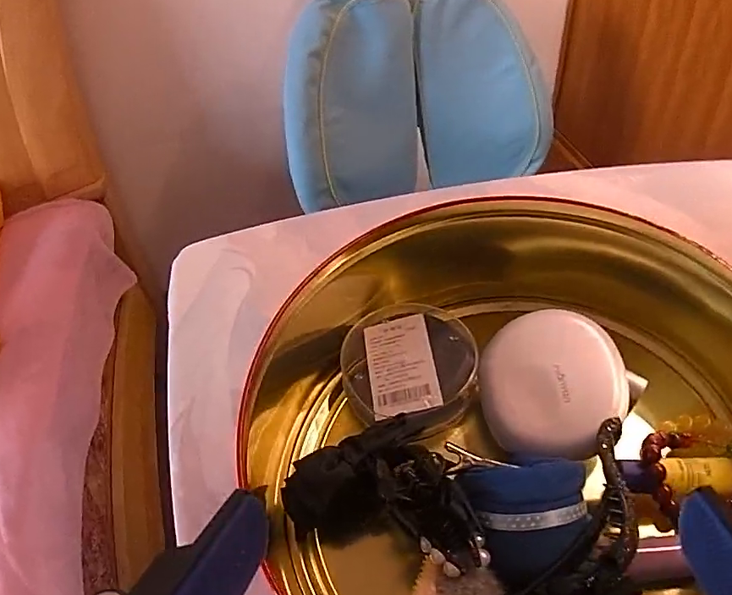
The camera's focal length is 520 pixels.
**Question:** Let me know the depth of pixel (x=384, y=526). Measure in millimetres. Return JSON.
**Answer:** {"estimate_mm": 234}

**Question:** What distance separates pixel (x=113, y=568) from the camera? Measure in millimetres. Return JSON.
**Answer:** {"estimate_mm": 641}

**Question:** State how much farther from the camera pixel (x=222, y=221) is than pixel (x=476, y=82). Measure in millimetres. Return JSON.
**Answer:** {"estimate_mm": 493}

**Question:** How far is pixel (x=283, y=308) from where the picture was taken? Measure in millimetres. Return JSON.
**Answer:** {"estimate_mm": 228}

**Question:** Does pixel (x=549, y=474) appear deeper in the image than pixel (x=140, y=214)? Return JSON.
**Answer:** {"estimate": false}

